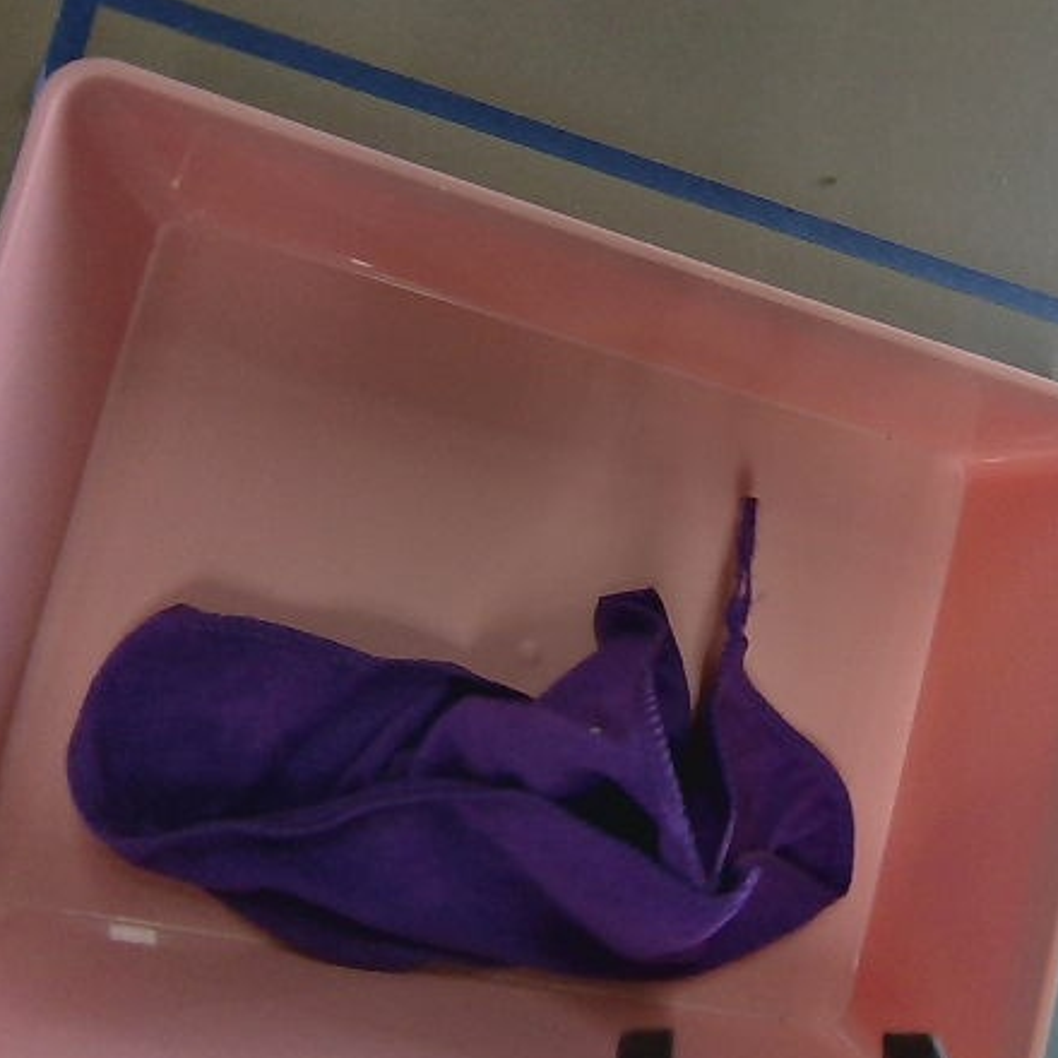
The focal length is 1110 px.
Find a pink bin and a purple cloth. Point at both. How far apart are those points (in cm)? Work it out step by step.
Pink bin: at (1006, 717), depth ≈ 38.4 cm
Purple cloth: at (443, 799), depth ≈ 36.5 cm
Gap across the image ≈ 19.2 cm
Depth gap = 38.4 - 36.5 = 1.9 cm
Total distance = sqrt(gap across the image^2 + depth gap^2) = sqrt(19.2^2 + 1.9^2) = 19.3 cm
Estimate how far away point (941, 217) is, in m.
0.438
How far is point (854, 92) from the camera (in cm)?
42.9
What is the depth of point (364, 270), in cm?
37.7
